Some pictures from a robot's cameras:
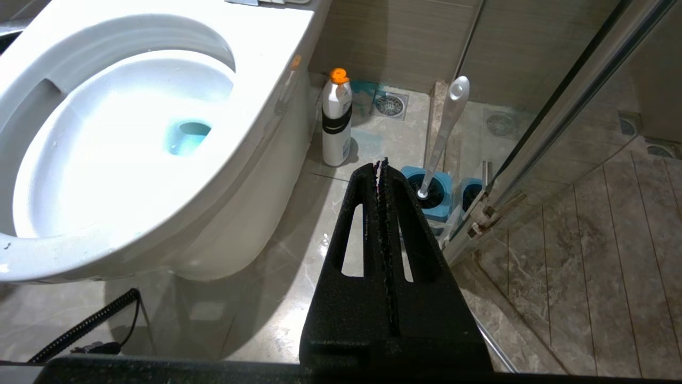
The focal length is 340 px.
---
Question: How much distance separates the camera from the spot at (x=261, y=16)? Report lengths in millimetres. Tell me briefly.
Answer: Approximately 531 mm.

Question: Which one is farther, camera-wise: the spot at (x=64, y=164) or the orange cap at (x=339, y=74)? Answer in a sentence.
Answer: I'd go with the orange cap at (x=339, y=74).

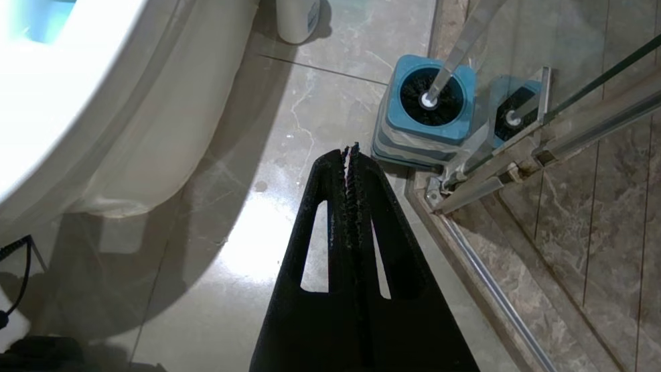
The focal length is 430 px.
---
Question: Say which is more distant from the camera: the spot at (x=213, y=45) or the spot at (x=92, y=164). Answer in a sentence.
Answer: That's the spot at (x=213, y=45).

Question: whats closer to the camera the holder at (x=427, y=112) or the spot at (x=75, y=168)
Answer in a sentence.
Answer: The spot at (x=75, y=168) is closer.

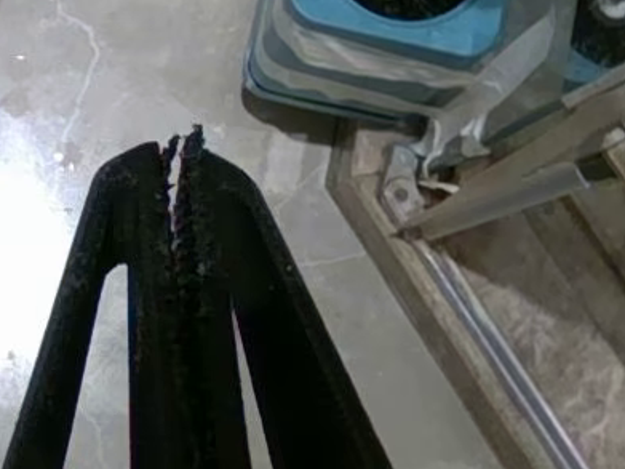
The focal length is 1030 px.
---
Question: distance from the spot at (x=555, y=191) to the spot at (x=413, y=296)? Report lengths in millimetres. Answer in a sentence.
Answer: I get 202 mm.

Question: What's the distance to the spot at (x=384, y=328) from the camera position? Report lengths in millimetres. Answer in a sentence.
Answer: The depth is 653 mm.

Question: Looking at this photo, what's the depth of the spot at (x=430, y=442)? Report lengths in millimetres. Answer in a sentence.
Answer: That's 651 mm.

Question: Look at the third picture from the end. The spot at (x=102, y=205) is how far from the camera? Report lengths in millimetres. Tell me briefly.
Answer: Roughly 501 mm from the viewpoint.

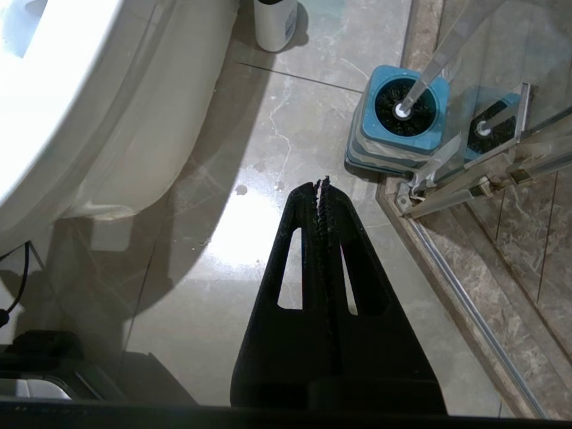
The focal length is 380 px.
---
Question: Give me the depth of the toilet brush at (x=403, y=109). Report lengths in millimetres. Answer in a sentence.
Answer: I'd estimate 481 mm.

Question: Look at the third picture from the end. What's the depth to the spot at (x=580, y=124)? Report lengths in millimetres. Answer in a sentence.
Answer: It's 312 mm away.

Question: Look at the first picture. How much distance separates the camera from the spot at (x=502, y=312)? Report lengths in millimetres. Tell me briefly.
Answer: 674 mm.

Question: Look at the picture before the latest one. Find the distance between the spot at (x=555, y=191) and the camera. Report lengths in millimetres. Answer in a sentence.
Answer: The spot at (x=555, y=191) sits about 448 mm away.

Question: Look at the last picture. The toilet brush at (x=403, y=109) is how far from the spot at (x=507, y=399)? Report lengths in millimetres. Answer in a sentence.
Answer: My estimate is 463 mm.

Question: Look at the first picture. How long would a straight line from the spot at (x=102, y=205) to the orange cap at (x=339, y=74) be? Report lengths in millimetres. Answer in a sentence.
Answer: I get 455 mm.

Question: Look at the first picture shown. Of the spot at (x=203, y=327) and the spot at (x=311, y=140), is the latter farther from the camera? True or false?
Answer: true

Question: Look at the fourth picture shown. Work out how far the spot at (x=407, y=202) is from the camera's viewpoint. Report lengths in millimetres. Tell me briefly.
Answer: 579 mm.

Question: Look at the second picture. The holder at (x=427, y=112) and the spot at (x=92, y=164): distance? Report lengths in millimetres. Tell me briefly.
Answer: Straight line: 379 mm.

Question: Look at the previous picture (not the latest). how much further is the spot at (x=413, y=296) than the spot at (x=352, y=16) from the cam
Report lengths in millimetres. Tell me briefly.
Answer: About 144 mm further away.

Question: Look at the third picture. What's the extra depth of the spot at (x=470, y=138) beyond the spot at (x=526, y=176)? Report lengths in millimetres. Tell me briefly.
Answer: 76 mm more distance.

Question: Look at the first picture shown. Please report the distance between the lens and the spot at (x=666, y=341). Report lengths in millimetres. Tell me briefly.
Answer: 648 mm or so.

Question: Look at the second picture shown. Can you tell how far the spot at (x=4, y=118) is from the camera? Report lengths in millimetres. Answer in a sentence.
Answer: It's about 254 mm away.

